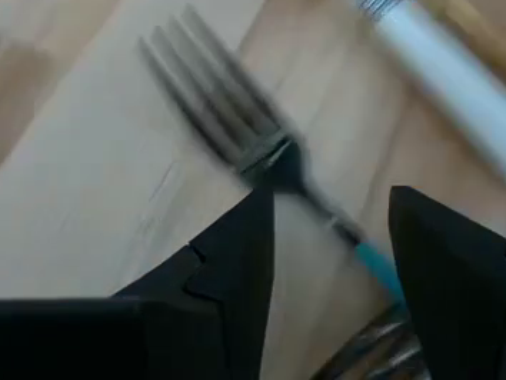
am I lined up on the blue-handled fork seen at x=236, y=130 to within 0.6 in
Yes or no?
no
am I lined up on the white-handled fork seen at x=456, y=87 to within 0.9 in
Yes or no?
no
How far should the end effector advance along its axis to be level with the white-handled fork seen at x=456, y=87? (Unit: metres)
0.029
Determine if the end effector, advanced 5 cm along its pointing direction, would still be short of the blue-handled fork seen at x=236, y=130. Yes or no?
no
